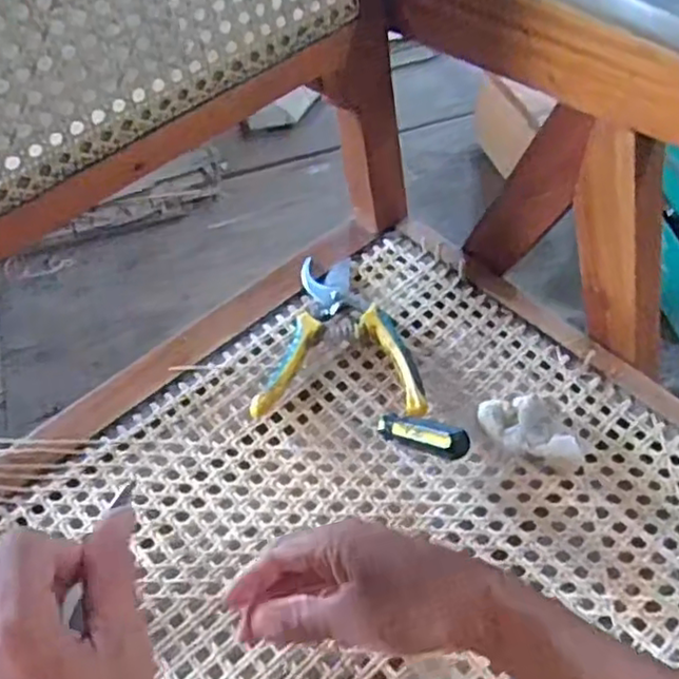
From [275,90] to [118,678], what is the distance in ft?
1.356

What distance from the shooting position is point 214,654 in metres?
0.478

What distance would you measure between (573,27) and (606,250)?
0.164m

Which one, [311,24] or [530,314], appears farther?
[530,314]

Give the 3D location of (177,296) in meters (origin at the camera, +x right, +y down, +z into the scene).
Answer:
(-0.279, -0.074, 1.233)

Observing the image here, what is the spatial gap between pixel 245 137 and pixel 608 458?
1141 mm

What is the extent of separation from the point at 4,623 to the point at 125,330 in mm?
996

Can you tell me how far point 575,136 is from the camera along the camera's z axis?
0.507m

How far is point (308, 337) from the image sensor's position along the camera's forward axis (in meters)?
0.608

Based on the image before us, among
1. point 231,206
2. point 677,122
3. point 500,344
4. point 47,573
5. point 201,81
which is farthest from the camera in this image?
point 231,206

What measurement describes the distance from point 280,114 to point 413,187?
317 mm

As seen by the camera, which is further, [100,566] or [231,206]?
[231,206]

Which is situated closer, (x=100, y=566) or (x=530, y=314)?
(x=100, y=566)

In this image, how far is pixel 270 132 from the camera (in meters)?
1.507

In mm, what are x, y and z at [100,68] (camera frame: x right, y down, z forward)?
(-146, -166, 439)

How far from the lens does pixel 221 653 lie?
1.573 ft

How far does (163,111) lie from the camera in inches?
18.94

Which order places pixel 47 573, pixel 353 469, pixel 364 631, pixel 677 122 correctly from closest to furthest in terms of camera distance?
pixel 47 573 → pixel 364 631 → pixel 677 122 → pixel 353 469

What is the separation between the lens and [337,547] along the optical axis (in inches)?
16.06

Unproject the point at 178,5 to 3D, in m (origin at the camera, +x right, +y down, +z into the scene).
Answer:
(-0.102, -0.212, 0.454)

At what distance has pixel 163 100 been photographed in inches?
18.79

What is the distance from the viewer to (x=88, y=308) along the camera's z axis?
48.59 inches

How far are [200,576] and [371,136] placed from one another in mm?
388
